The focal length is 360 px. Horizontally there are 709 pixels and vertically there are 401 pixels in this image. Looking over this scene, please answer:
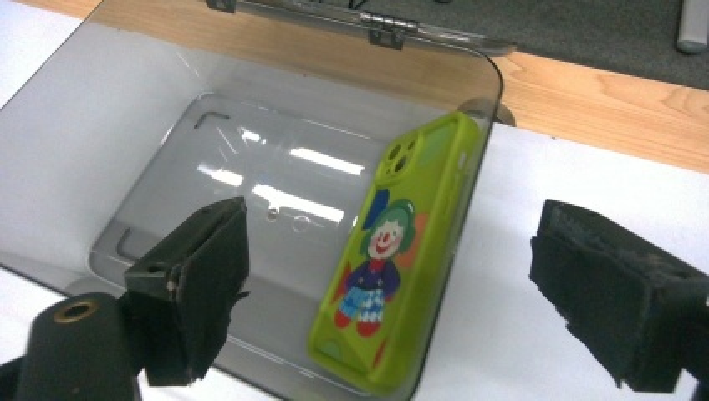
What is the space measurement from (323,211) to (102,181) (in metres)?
0.15

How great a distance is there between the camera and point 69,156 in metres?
0.22

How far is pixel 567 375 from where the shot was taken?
7.97 inches

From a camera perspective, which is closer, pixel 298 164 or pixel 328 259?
pixel 328 259

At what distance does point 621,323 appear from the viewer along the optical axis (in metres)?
0.07

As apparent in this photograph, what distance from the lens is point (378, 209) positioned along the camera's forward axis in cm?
22.4

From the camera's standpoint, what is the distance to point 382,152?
0.27 m

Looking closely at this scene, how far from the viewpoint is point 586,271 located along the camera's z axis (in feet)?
0.25

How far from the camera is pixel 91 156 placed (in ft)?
0.76

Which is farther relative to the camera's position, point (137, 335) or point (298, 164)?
point (298, 164)

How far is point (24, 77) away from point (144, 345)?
1.295 feet

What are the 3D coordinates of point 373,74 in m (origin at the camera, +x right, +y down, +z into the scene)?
(0.016, -0.104, 0.301)

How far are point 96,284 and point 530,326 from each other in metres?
0.28

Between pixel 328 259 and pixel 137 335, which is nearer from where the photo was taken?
pixel 137 335

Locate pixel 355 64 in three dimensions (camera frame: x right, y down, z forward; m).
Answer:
(0.001, -0.115, 0.307)

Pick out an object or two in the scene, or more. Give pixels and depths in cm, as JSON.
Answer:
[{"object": "green phone case", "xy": [393, 251], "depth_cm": 18.8}]

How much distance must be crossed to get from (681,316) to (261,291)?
0.21m

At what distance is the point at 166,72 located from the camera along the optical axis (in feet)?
0.88
